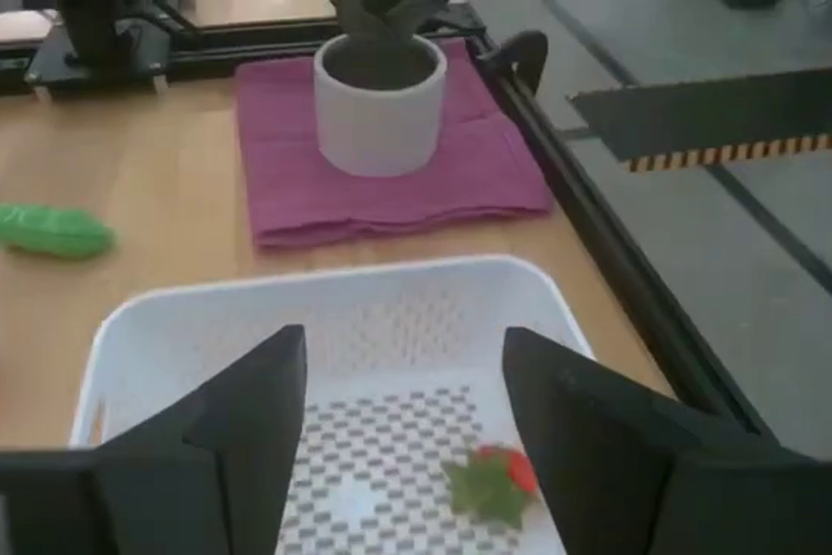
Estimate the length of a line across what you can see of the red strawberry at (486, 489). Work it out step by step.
Physical size ~ 3.5 cm
Edges: (478, 517), (499, 446)
Apparent size = sqrt((499 - 478)**2 + (517 - 446)**2) = 74 px
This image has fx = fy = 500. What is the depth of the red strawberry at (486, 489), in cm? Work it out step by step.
Depth = focal length * physical size / apparent size = 500 * 3.5 / 74 = 23.6 cm
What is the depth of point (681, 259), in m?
1.531
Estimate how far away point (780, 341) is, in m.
1.333
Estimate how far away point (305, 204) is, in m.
0.368
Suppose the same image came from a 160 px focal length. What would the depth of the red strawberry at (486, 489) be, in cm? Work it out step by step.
Depth = focal length * physical size / apparent size = 160 * 3.5 / 74 = 7.6 cm
